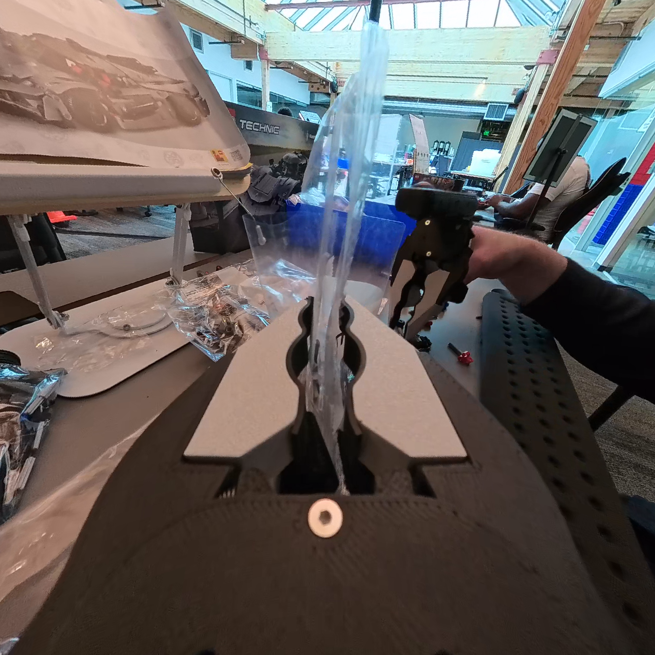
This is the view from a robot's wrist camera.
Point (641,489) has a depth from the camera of 102.4 cm.
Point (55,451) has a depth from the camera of 20.7 cm.
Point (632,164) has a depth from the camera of 366.6 cm.
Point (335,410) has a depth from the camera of 13.2 cm.
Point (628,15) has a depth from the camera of 438.7 cm.
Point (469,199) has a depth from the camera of 31.1 cm.
